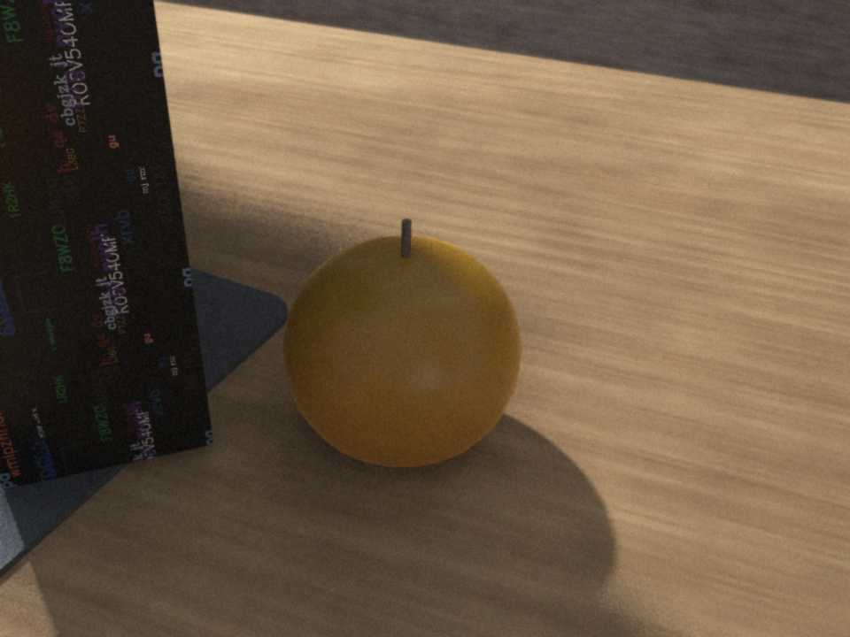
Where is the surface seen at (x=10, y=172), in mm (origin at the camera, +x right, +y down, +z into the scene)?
(-89, -31, 186)

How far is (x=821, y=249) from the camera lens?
36.1 cm

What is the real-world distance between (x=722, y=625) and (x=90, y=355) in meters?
0.168

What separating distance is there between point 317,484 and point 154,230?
0.272 feet

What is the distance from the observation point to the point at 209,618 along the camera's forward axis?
0.204 metres

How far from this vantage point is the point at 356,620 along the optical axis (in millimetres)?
205

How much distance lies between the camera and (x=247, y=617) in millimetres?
205

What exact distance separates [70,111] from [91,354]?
0.063 metres

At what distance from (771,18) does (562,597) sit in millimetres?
2252

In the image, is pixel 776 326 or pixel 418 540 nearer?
pixel 418 540

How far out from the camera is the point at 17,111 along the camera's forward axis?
180mm

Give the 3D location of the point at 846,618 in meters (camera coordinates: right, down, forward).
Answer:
(0.102, 0.073, 0.211)

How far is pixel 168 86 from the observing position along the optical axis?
488 mm

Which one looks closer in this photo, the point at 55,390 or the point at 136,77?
the point at 136,77

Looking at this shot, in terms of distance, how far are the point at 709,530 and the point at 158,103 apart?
17.5 cm

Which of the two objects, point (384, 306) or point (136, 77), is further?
point (384, 306)

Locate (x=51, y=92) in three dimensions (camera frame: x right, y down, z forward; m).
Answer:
(-0.077, -0.047, 0.181)

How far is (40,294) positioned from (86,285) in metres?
0.010

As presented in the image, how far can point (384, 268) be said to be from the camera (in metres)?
0.221

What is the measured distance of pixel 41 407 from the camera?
221 millimetres

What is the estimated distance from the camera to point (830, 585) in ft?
0.719

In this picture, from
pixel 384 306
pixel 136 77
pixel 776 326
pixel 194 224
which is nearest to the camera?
pixel 136 77

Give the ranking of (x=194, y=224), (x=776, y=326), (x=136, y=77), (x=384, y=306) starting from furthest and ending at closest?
(x=194, y=224)
(x=776, y=326)
(x=384, y=306)
(x=136, y=77)
